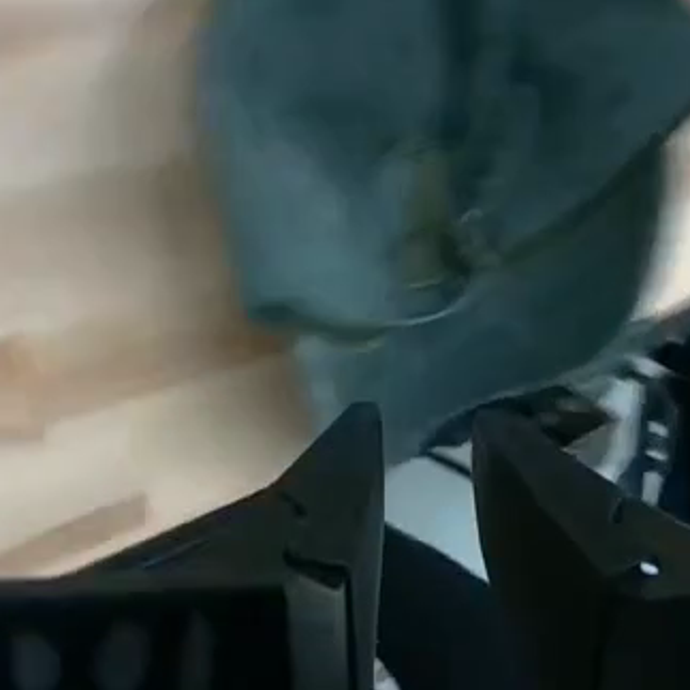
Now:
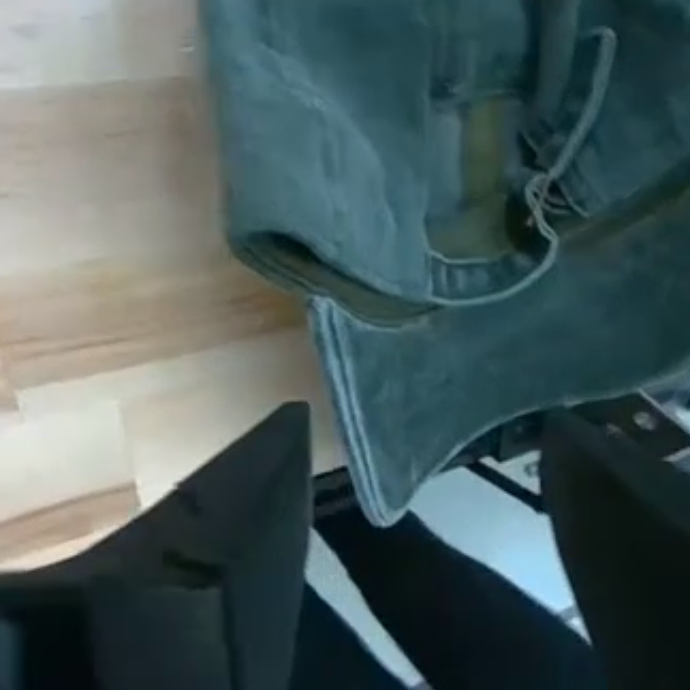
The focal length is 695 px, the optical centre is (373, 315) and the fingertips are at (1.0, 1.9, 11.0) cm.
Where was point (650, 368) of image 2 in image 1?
[570, 361]
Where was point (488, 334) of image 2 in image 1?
[438, 342]
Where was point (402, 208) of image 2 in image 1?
[364, 253]
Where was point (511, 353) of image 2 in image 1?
[458, 356]
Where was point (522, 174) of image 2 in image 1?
[454, 211]
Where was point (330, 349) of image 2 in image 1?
[314, 375]
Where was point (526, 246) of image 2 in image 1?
[463, 271]
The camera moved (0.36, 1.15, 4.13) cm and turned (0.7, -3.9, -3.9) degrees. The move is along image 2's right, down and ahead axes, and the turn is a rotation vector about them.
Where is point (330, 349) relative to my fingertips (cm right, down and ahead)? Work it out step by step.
In image 1: (314, 375)
Lens distortion: small
Without the rotation = (314, 375) rotated by (-0.7, 3.9, 3.9) degrees = (357, 381)
Parallax in y = 381 - 349 = 32 px
Pixels from centre = 381 - 315 = 66 px
Depth = (focal length · move down - pixels from centre · move ahead) / parallax = (695 · 1.15 - 66 · 4.13) / 32 = (799.25 - 272.58) / 32 = 526.67 / 32 = 16.5 cm
Right of the camera = (x - centre x) · depth / focal length = (330 - 373) · 16.5 / 695 = -1.0 cm
Down from the camera = (y - centre y) · depth / focal length = (349 - 315) · 16.5 / 695 = 0.8 cm
Offset = (right, down, depth) - fingertips = (-1.0, 0.8, 16.5) - (1.0, 1.9, 11.0) = (-2.0, -1.1, 5.5) cm
Between the fingers? no
